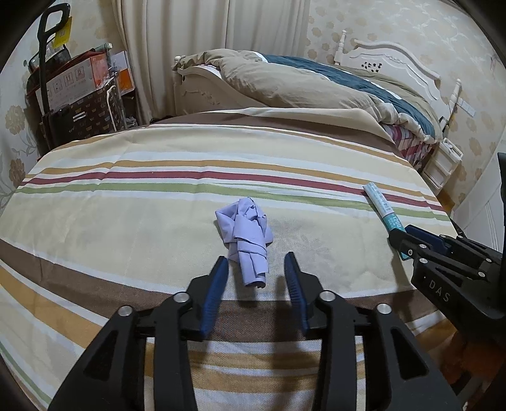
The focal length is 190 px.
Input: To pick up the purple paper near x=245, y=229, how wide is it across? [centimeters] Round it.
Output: about 3 cm
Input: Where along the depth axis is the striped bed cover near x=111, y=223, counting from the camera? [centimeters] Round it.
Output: about 14 cm
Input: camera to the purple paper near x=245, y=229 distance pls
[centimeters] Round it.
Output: about 12 cm
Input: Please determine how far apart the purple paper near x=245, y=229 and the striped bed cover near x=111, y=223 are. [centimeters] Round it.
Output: about 12 cm
